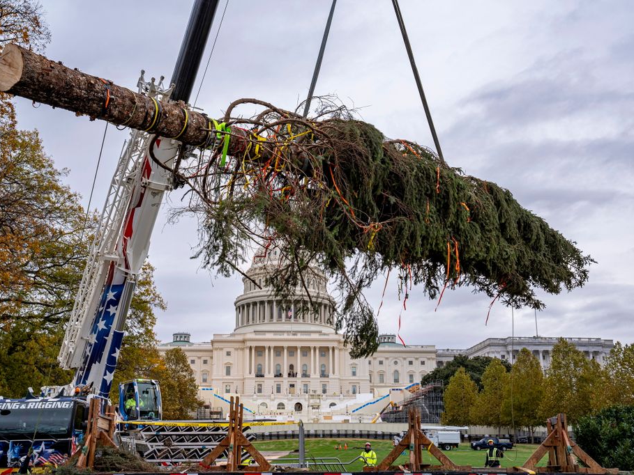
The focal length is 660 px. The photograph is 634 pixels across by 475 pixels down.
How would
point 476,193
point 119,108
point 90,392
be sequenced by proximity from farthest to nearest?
1. point 90,392
2. point 476,193
3. point 119,108

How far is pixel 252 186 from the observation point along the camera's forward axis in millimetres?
7576

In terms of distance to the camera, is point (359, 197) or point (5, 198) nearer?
point (359, 197)

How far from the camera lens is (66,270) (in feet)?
89.8

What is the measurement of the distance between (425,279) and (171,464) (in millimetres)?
9592

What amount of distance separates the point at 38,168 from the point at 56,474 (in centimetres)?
1921

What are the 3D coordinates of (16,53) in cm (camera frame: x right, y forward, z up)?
(-266, 582, 163)

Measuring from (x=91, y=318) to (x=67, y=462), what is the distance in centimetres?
561

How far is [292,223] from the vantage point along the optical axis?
23.8ft

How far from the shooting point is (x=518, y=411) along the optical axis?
4992 centimetres

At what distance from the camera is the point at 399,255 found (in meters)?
8.49

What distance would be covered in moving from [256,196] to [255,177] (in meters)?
0.38

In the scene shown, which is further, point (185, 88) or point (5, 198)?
point (5, 198)

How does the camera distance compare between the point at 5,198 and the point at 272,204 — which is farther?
the point at 5,198

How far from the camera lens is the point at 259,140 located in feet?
24.5

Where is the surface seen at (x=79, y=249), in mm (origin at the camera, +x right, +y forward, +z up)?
(-9960, 27537, -509)

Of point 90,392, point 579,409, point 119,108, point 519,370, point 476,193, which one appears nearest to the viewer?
point 119,108

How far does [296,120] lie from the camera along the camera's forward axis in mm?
7842

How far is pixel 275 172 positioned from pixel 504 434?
2614 inches

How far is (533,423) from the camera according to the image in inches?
1929

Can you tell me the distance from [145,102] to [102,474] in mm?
3940

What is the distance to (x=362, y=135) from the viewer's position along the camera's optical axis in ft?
27.0

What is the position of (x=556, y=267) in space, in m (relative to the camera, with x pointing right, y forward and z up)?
(4.05, 11.22, -0.50)
